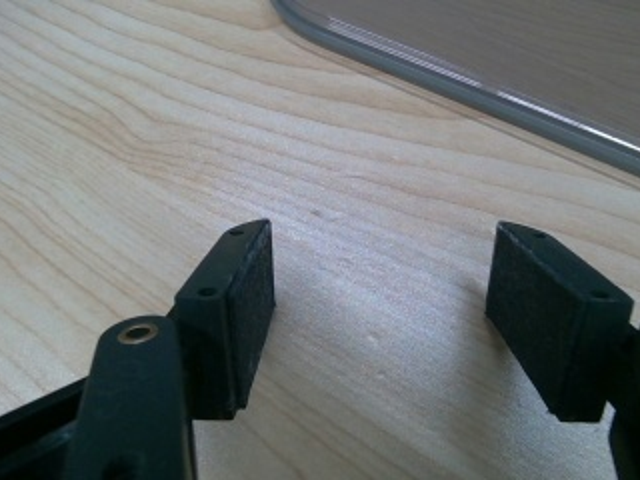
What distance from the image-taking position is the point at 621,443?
0.199 ft

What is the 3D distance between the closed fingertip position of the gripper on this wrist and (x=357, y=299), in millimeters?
11

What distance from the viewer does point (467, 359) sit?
3.88 inches

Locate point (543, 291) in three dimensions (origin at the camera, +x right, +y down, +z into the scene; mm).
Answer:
(38, 9, 72)

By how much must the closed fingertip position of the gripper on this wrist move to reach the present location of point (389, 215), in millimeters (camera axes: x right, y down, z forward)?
(3, -13, 7)

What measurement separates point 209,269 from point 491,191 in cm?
8.5

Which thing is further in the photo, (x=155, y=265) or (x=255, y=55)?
(x=255, y=55)

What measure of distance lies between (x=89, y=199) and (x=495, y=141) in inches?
4.73

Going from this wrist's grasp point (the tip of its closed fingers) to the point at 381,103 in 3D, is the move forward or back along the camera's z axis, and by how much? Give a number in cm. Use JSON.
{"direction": "forward", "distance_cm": 2.8}

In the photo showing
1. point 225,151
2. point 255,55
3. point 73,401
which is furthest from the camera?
point 255,55

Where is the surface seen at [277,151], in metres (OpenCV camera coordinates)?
(-0.013, -0.027, 0.132)

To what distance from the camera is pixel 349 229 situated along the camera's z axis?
4.61 inches

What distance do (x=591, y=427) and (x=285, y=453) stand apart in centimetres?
6.6

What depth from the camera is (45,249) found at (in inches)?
4.68

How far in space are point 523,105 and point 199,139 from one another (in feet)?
0.337

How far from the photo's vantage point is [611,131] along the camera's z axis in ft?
0.421

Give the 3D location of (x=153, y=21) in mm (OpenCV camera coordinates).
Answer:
(-62, -82, 166)

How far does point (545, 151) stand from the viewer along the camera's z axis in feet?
0.417

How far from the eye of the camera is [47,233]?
0.122m

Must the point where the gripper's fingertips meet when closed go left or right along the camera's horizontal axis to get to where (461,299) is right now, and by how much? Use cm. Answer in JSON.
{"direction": "right", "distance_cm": 1.9}

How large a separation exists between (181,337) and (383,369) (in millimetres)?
51

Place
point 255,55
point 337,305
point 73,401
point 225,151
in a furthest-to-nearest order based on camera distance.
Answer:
point 255,55 → point 225,151 → point 337,305 → point 73,401

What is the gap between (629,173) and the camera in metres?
0.122

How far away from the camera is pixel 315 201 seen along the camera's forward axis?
0.401ft

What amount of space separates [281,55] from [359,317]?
99mm

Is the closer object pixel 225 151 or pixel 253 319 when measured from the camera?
pixel 253 319

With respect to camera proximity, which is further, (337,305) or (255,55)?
(255,55)
